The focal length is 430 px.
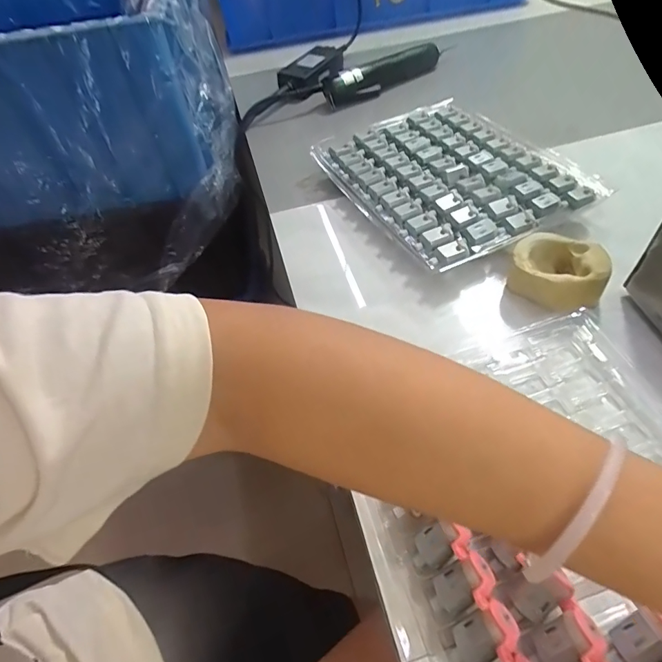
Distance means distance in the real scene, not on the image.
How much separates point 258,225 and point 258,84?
289 mm

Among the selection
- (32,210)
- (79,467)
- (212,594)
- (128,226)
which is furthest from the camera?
(128,226)

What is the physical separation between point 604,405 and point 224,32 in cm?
100.4

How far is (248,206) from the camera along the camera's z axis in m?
0.699

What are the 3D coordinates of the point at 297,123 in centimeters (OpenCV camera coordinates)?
(-5.0, -30.8, 63.3)

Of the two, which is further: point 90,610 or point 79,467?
point 90,610

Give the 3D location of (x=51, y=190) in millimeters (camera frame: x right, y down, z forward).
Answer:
(-336, -169, 520)

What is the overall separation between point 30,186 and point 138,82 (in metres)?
0.190

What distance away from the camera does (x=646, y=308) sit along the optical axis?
0.323 metres

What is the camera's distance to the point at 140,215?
23.69 inches

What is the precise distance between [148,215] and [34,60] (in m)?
0.201

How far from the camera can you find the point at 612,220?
408 millimetres

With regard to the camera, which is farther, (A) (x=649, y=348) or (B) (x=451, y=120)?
(B) (x=451, y=120)

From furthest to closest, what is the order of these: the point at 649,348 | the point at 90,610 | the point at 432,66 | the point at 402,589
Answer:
the point at 432,66 → the point at 90,610 → the point at 649,348 → the point at 402,589

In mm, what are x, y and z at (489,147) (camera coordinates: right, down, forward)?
(174, -201, 463)

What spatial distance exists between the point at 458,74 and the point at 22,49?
61.9cm

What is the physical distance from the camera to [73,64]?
47.5 cm

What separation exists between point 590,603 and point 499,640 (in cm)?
6.4

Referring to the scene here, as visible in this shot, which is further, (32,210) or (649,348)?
(32,210)

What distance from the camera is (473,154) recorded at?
45.4 cm

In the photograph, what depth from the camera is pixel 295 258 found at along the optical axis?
465 millimetres

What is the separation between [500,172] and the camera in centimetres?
42.5

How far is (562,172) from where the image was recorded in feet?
1.356
